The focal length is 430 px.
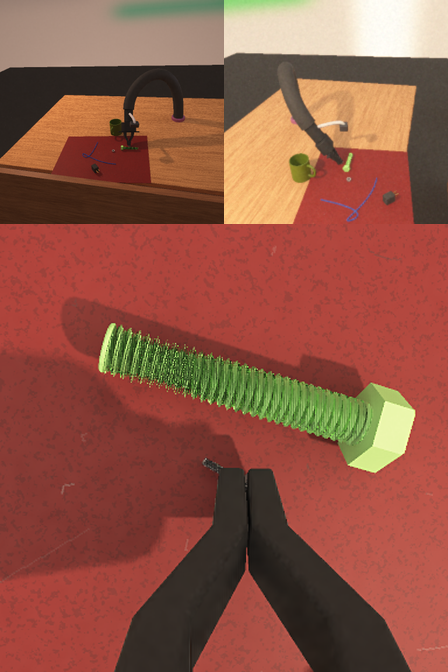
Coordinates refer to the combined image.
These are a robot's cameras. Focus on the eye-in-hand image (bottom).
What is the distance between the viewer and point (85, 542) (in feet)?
0.48

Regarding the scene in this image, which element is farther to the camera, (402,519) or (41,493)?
(402,519)

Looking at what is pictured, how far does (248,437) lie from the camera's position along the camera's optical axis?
0.15m

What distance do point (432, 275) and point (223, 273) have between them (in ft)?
0.26

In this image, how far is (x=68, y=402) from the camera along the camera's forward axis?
0.14 m

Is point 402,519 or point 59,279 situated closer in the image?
point 59,279

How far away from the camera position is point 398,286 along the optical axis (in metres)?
0.16

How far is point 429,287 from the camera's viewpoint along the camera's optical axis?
0.16m

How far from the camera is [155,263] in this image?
0.15m

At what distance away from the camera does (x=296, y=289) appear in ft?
0.51

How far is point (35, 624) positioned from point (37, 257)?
12.2 cm

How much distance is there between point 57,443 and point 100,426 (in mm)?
15

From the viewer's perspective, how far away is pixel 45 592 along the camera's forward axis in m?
0.14

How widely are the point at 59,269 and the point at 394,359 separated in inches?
4.77

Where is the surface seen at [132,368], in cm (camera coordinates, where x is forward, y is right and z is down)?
(13.0, -2.8, -2.4)

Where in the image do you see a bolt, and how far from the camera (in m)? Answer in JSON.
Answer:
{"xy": [271, 397], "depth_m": 0.136}

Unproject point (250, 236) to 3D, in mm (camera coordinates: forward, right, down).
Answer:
(151, 9, -73)
